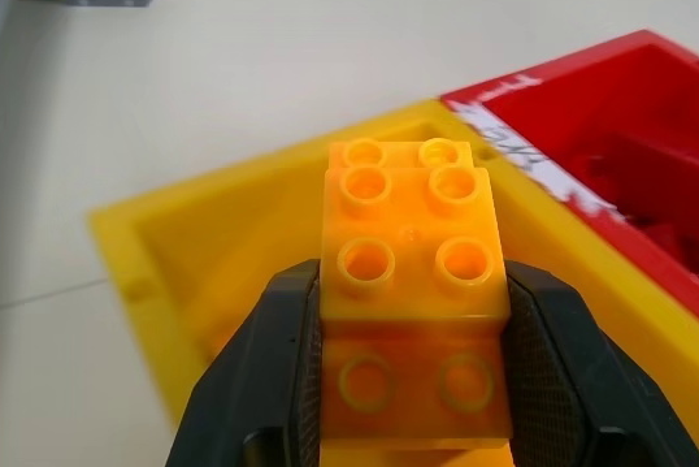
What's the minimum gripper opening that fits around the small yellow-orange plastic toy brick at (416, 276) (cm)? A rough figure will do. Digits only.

3

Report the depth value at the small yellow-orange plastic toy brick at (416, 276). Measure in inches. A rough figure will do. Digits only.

4

